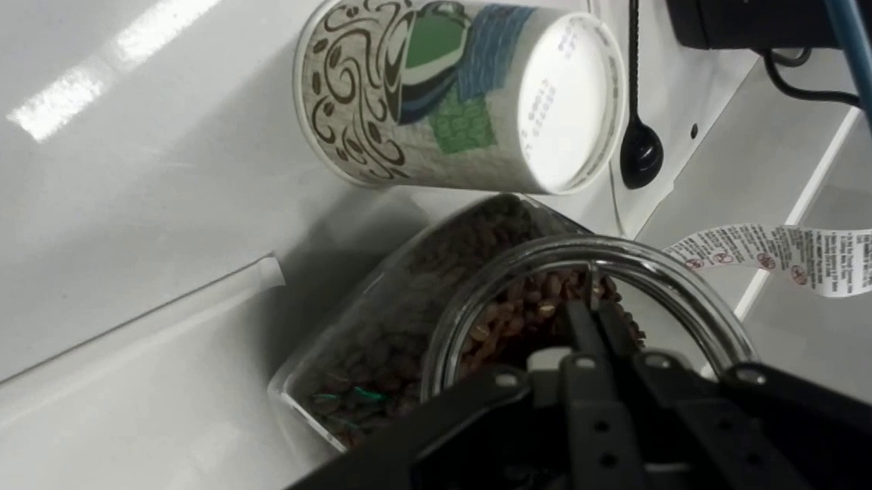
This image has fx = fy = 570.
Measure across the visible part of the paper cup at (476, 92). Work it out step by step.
True span ≈ 13.5 cm
Endpoints: (294, 84), (624, 100)
Span in the image = √((624 − 294)² + (100 − 84)²) = 330 px
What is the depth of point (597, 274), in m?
0.22
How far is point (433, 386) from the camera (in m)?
0.18
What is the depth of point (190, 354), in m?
0.24
